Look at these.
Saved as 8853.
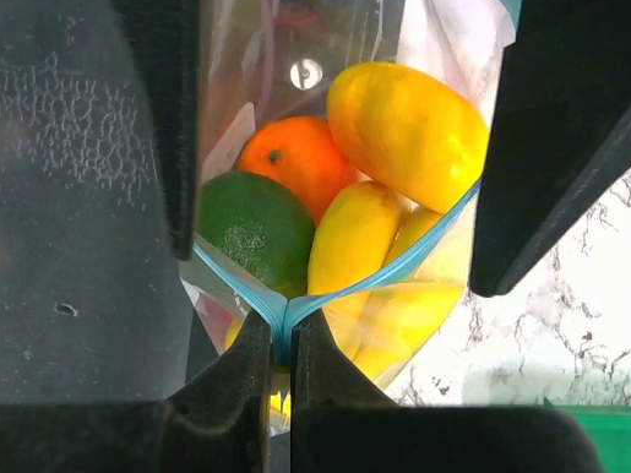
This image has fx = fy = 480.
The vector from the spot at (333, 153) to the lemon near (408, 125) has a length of 6.2 centimeters.
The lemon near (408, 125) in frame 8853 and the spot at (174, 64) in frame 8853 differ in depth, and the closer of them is the spot at (174, 64) in frame 8853.
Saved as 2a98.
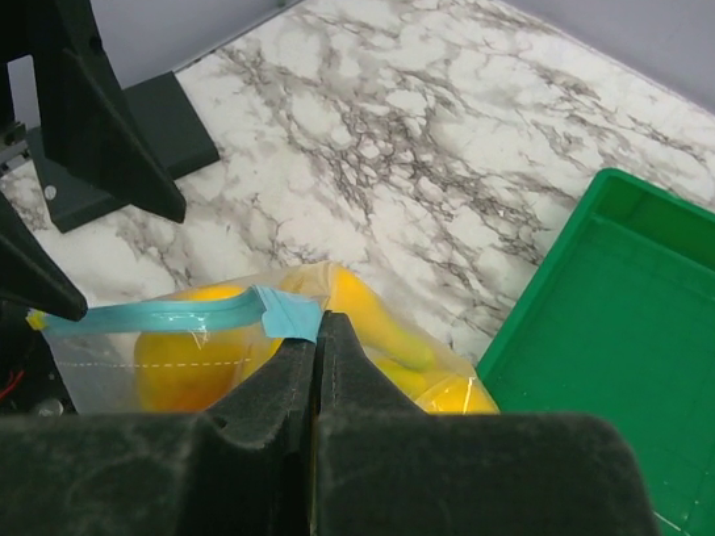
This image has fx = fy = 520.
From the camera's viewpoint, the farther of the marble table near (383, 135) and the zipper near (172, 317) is the marble table.
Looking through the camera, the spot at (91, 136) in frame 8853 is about 48.0 centimeters away.
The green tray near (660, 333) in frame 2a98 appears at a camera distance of 49.8 centimeters.
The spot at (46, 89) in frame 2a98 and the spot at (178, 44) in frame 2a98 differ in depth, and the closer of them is the spot at (46, 89) in frame 2a98.
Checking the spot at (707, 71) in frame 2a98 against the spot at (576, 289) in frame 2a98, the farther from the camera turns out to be the spot at (707, 71) in frame 2a98.
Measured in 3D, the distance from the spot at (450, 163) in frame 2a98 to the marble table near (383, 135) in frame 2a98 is 9.1 centimeters.
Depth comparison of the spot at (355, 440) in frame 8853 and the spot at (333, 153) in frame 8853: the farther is the spot at (333, 153) in frame 8853.
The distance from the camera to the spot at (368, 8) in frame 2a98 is 76.4 centimeters.
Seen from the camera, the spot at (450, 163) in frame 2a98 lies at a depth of 61.2 centimeters.
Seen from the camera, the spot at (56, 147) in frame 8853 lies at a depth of 48.5 centimeters.
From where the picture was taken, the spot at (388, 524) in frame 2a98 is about 2.9 centimeters away.
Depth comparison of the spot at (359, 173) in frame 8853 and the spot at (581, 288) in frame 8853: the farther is the spot at (581, 288) in frame 8853.
